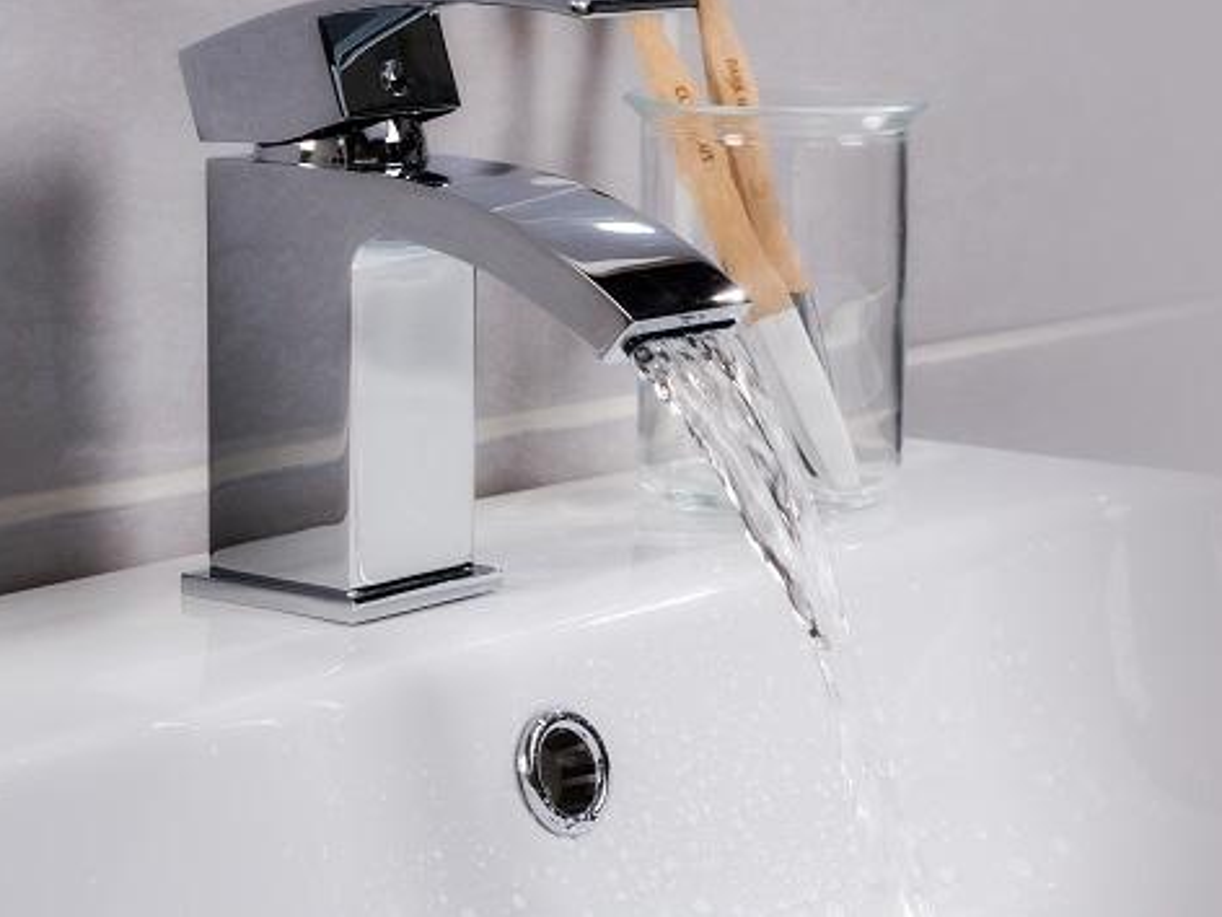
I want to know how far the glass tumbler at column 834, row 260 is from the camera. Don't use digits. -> ninety-one centimetres
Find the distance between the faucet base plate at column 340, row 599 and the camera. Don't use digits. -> seventy-six centimetres
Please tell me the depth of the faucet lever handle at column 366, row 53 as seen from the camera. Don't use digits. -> seventy-three centimetres
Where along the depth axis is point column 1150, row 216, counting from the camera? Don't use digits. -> one hundred twenty-two centimetres
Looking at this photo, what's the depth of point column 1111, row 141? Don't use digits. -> one hundred twenty centimetres
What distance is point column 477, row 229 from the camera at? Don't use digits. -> seventy-one centimetres
